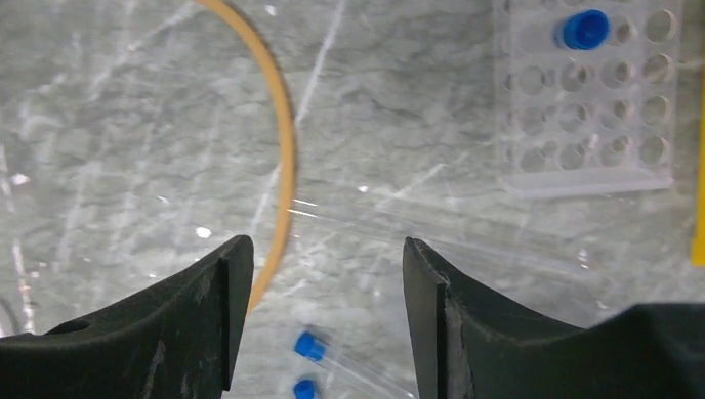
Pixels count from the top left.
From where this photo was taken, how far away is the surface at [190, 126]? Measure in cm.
24.7
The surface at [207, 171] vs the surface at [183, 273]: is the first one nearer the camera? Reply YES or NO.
NO
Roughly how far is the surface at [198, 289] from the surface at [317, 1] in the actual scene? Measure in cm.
18.0
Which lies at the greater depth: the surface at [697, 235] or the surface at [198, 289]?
surface at [697, 235]
